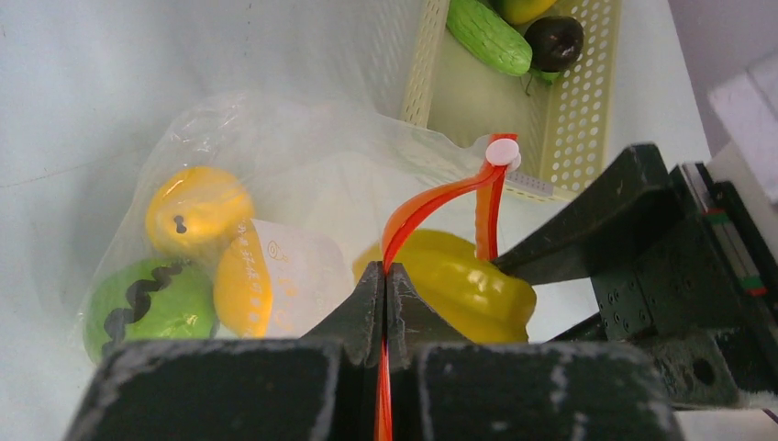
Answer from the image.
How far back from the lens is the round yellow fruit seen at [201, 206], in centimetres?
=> About 27 centimetres from the camera.
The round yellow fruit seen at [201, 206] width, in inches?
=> The round yellow fruit seen at [201, 206]: about 3 inches.
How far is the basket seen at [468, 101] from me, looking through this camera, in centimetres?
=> Roughly 44 centimetres from the viewpoint.
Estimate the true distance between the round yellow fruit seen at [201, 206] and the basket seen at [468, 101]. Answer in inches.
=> It's about 12 inches.
